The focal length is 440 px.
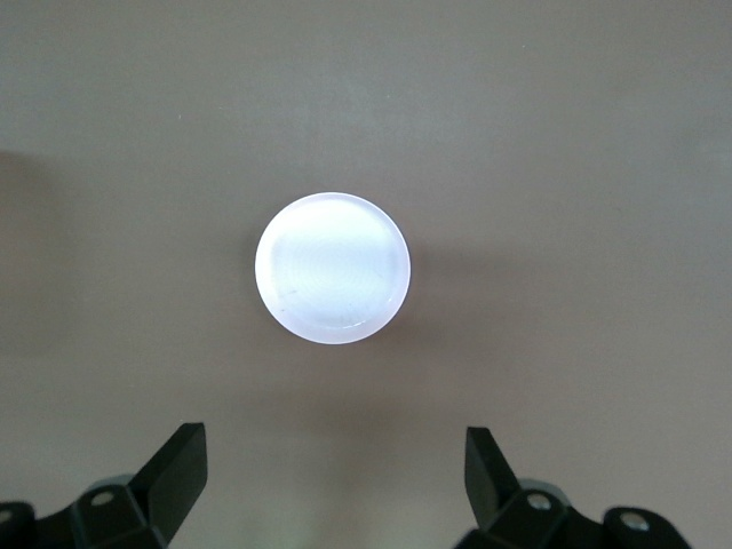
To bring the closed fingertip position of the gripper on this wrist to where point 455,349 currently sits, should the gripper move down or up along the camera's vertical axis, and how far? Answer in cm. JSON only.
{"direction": "down", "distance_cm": 3.4}

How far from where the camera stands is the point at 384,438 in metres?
0.60

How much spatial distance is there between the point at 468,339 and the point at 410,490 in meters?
0.23

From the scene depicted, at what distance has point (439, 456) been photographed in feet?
1.98

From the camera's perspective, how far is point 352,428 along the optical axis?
59.4 centimetres

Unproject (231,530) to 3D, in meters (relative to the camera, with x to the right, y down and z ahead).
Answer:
(-0.197, 0.364, 0.630)

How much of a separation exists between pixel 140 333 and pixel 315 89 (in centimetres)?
37.4

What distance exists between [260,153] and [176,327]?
0.24 meters

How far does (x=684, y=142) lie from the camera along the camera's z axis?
1.688 ft

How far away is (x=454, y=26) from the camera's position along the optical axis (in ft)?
1.60

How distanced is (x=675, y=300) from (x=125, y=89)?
71.3cm

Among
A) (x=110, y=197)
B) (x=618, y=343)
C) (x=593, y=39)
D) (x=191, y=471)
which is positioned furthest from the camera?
(x=618, y=343)

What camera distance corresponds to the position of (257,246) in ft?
1.78

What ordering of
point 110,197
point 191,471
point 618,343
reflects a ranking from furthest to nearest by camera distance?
point 618,343 > point 110,197 > point 191,471

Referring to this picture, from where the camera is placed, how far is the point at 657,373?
1.887 feet

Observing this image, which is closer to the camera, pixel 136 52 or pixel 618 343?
pixel 136 52

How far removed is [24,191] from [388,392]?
20.15 inches

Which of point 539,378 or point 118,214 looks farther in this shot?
point 539,378

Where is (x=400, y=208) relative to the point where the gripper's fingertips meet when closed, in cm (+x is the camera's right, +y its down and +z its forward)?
(4.9, -14.1, 36.8)

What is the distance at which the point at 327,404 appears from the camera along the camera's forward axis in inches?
23.11

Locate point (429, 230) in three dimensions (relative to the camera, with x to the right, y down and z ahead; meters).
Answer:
(0.073, -0.056, 0.537)

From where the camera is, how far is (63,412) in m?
0.59

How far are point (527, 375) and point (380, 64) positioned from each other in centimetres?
42.5

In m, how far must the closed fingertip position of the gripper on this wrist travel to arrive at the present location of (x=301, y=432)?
0.47

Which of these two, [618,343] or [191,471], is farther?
[618,343]

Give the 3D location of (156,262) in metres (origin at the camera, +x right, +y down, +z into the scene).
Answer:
(-0.264, -0.017, 0.546)

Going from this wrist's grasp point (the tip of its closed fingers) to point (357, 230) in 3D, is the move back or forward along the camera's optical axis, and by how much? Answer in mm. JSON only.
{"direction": "forward", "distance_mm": 370}
